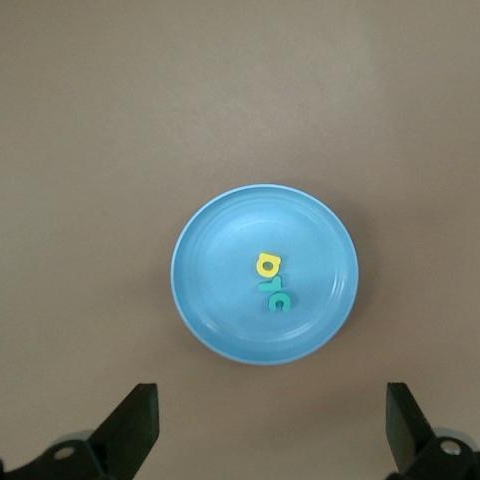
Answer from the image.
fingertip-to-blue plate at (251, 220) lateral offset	left by 4.0 cm
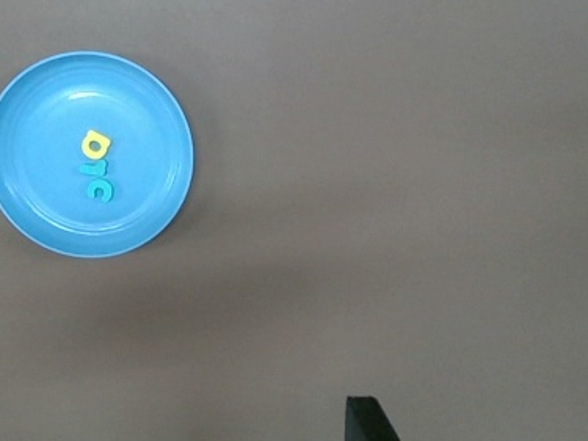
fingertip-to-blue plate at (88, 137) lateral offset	left by 10.4 cm
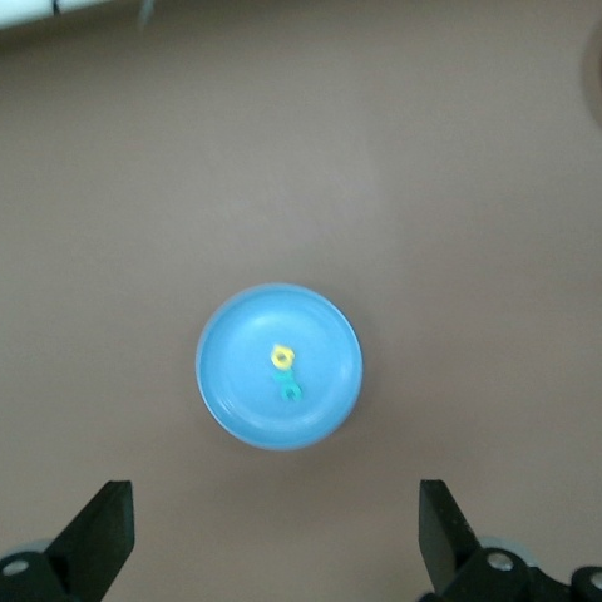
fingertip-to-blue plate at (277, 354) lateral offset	left by 2.8 cm
